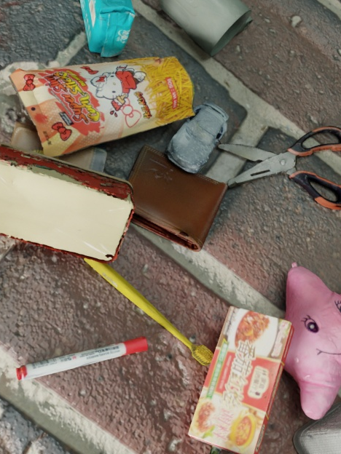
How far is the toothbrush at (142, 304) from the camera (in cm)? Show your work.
Opposite edges: (93, 259), (210, 363)
Actual size parallel to the image plane ≈ 18.0 cm
Size in pixels = √((210 − 93)² + (363 − 259)²) = 157 px
Focal length ≈ 670 px
Depth = focal length × actual size / size in pixels = 670 × 18.0 / 157 = 76.8 cm
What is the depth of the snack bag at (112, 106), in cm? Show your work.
Opposite edges: (24, 108), (193, 93)
Actual size parallel to the image plane ≈ 20.9 cm
Size in pixels = √((193 − 24)² + (108 − 93)²) = 170 px
Depth = focal length × actual size / size in pixels = 670 × 20.9 / 170 = 82.4 cm
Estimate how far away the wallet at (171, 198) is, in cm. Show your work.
Opposite edges: (128, 177), (214, 218)
Actual size parallel to the image plane ≈ 11.9 cm
Size in pixels = √((214 − 128)² + (218 − 177)²) = 95 px
Depth = focal length × actual size / size in pixels = 670 × 11.9 / 95 = 83.9 cm
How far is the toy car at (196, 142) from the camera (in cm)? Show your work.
Opposite edges: (217, 105), (177, 166)
Actual size parallel to the image plane ≈ 9.4 cm
Size in pixels = √((217 − 177)² + (166 − 105)²) = 73 px
Depth = focal length × actual size / size in pixels = 670 × 9.4 / 73 = 86.3 cm
